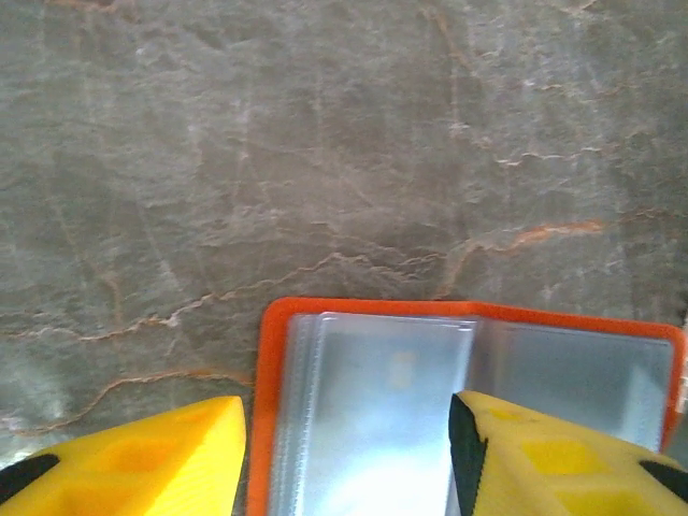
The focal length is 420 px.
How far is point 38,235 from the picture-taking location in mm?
95

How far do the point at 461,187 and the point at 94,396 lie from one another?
12.6 cm

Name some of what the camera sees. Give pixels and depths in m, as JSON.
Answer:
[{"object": "card holder", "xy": [430, 377], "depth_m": 0.132}]

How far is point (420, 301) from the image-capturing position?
0.142 meters

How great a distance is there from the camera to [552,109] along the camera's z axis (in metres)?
0.163

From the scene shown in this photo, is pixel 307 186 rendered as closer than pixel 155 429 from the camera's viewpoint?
No

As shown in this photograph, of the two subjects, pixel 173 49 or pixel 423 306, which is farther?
pixel 423 306

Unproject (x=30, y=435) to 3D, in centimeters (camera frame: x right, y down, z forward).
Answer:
(-7.2, 4.1, 9.8)

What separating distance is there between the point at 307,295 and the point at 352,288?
15 millimetres

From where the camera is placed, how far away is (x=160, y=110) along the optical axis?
0.104 metres

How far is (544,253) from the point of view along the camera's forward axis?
0.168m

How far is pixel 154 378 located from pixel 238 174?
5.8 cm

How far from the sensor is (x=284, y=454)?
4.65 inches

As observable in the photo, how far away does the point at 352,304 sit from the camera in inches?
5.02

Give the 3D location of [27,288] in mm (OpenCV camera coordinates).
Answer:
(-71, 7, 95)

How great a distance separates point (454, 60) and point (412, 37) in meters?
0.018

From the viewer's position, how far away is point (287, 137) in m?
0.119

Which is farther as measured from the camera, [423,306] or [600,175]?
[600,175]
